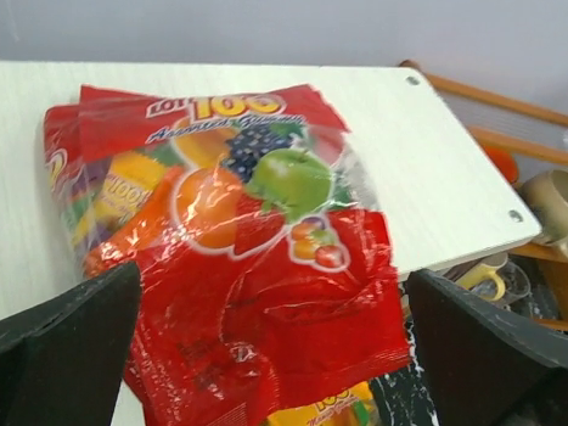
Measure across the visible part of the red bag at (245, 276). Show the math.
True size ≈ 16.1 cm
Opposite edges: (175, 98), (296, 405)
Apparent size = √((296 − 175)² + (405 − 98)²) = 330 px
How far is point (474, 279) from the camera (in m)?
0.70
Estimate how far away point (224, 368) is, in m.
0.20
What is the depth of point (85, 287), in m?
0.12
